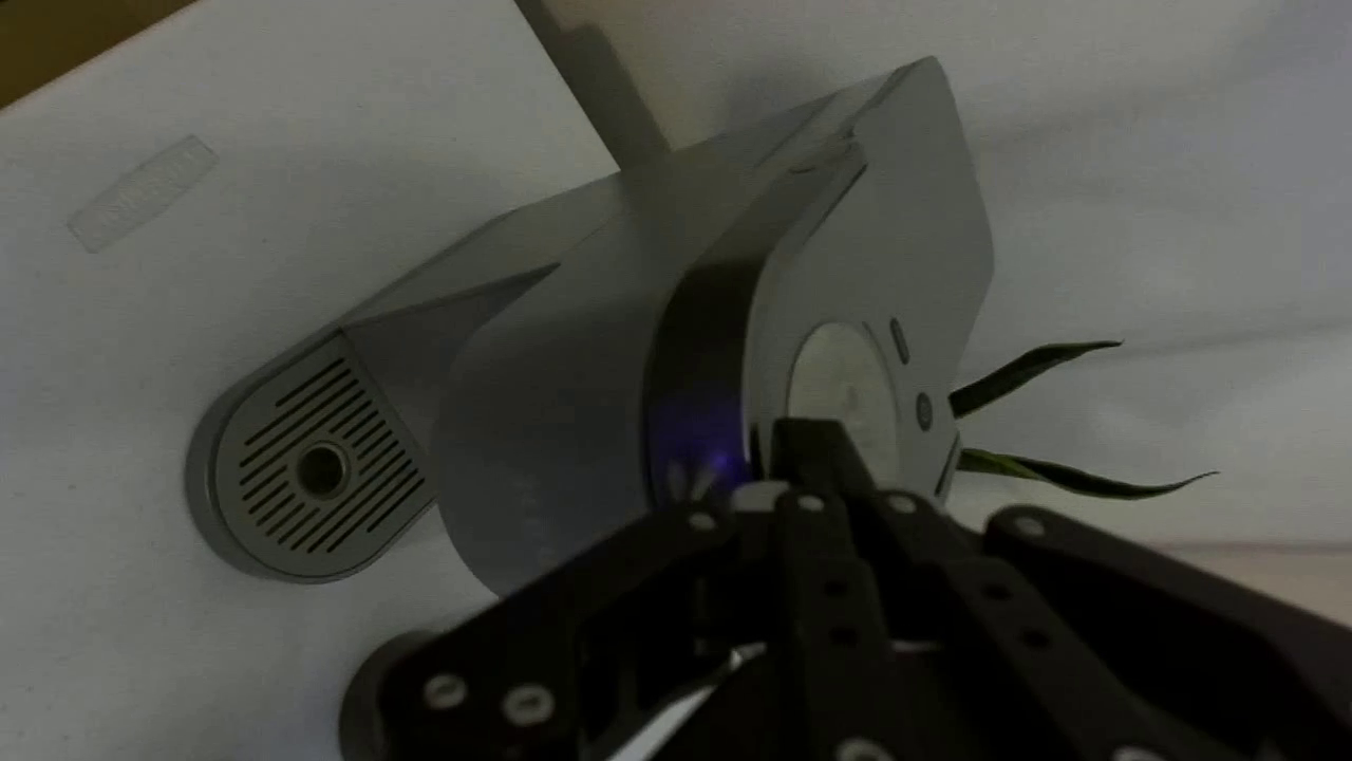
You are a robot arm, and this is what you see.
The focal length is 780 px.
[request] how long the rectangular label seen at x=143, y=195 in real life
Use millimeters. Number only.
[reply] 74
[request] The rectangular label seen at x=143, y=195 — depth in millimeters? Number only.
[reply] 354
[request] Please tell me the depth of the drip tray seen at x=286, y=464 as seen from the camera. Use millimeters. Number only.
[reply] 373
[request] How much distance lies between the drip tray seen at x=286, y=464 and the rectangular label seen at x=143, y=195, point to point in millimeters? Number only.
[reply] 138
